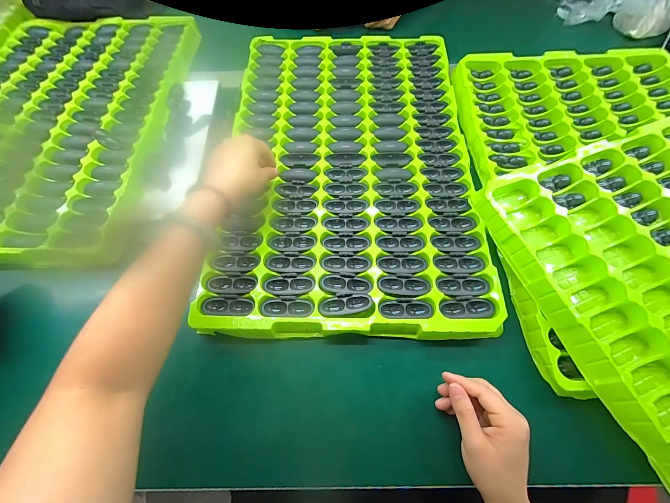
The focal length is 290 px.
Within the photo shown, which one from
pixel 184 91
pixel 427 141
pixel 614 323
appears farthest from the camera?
pixel 184 91

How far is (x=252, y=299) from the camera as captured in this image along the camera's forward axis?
36.8 centimetres

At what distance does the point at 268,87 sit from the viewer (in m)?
0.55

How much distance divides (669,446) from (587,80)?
0.58m

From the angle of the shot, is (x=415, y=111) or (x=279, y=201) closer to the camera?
(x=279, y=201)

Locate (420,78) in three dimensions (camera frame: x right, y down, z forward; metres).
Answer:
(0.162, -0.329, 0.548)

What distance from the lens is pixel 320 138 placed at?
1.607 feet

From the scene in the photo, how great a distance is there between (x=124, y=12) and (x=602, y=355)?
1.07 meters

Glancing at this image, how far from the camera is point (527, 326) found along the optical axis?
0.36 meters

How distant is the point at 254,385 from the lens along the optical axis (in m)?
0.35

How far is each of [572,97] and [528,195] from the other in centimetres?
30.0

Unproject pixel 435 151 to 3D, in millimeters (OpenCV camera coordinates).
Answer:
(166, -166, 476)

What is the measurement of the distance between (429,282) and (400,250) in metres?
0.06

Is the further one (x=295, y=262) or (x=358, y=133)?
(x=358, y=133)

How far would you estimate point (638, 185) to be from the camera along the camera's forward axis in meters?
0.41

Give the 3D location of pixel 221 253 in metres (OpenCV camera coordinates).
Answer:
(-0.156, 0.003, 0.396)

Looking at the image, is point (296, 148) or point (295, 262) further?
point (296, 148)

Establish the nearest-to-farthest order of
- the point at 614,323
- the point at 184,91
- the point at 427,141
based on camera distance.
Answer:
the point at 614,323 → the point at 427,141 → the point at 184,91

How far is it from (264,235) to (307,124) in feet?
0.76

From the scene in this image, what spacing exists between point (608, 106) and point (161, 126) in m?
0.77

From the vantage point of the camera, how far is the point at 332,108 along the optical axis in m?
0.53

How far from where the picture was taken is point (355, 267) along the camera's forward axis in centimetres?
39.4

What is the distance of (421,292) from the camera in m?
0.38
